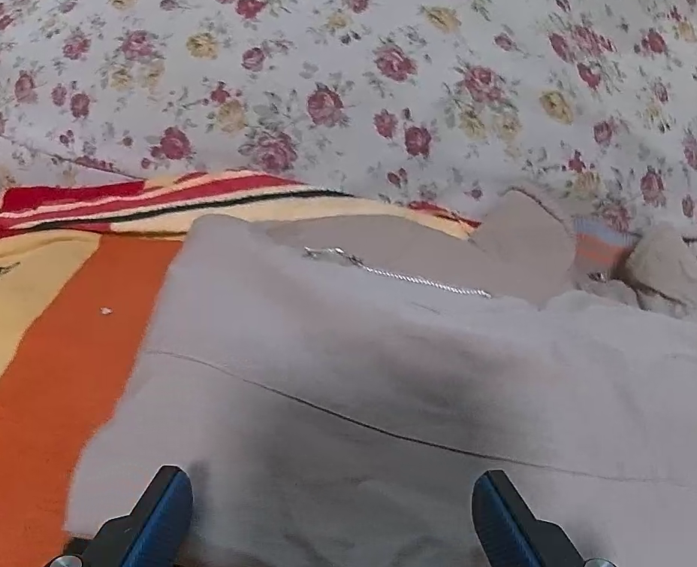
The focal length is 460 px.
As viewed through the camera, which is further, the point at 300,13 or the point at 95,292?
the point at 300,13

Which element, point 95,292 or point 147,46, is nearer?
point 95,292

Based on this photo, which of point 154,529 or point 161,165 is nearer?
point 154,529

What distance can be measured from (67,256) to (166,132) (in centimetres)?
11.4

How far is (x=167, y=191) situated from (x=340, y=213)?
12.4 cm

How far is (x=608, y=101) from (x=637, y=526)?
0.309 m

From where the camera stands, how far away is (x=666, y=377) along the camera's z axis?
0.168m

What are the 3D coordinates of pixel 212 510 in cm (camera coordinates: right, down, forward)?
(-3.8, 6.1, 11.2)

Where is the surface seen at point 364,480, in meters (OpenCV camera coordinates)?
(0.005, 0.058, 0.129)

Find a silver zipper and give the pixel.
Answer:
[437, 283]

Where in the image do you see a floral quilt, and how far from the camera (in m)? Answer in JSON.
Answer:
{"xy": [337, 37], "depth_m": 0.302}

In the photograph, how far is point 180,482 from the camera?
0.100 meters

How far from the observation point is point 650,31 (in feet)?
0.985

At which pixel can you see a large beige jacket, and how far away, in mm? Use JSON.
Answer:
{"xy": [487, 391], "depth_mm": 156}

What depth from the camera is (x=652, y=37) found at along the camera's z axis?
0.989ft

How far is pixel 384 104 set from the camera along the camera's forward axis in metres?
0.307

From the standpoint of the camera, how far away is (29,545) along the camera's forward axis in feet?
0.378

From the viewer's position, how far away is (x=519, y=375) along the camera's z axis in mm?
161

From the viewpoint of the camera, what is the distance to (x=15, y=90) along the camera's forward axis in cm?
30.2

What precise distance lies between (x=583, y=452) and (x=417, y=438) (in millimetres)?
61
